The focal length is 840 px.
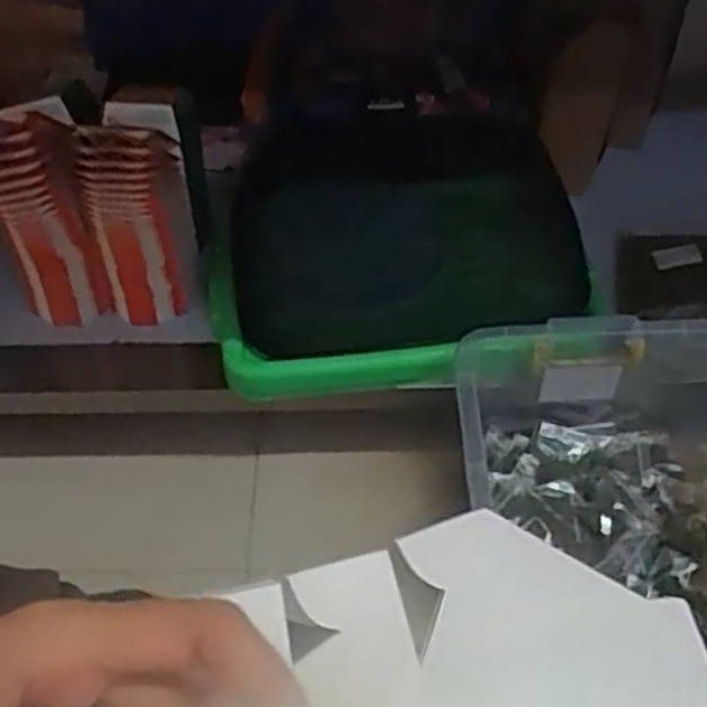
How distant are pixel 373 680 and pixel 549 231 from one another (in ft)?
2.76

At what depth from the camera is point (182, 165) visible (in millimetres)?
1141

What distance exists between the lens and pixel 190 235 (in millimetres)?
1190

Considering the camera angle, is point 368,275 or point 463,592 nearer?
point 463,592

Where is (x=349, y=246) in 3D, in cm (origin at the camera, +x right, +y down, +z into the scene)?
(-0.6, -15.3, 120.3)

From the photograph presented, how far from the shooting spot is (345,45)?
1277mm

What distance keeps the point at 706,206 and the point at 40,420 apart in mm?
1047

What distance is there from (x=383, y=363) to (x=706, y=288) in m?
0.46

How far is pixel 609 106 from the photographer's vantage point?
3.898ft

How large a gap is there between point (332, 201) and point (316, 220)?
38mm

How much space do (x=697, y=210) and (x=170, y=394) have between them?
2.843 feet

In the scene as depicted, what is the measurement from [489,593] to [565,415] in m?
0.76

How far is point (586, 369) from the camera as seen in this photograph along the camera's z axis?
1.08m

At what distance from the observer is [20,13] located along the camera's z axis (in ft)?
4.05

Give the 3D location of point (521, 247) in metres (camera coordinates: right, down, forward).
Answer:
(0.230, -0.145, 1.145)

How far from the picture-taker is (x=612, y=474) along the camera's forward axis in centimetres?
106.7

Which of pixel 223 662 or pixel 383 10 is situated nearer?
pixel 223 662

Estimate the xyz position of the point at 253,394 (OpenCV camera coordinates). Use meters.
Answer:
(-0.128, 0.052, 1.076)

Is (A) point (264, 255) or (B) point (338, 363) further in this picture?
(A) point (264, 255)

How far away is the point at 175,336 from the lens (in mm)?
1139

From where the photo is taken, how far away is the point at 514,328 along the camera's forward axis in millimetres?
1036

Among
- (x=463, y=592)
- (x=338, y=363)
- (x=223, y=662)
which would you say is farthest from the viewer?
(x=338, y=363)

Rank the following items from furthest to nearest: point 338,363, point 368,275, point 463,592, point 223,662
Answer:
point 368,275 → point 338,363 → point 463,592 → point 223,662
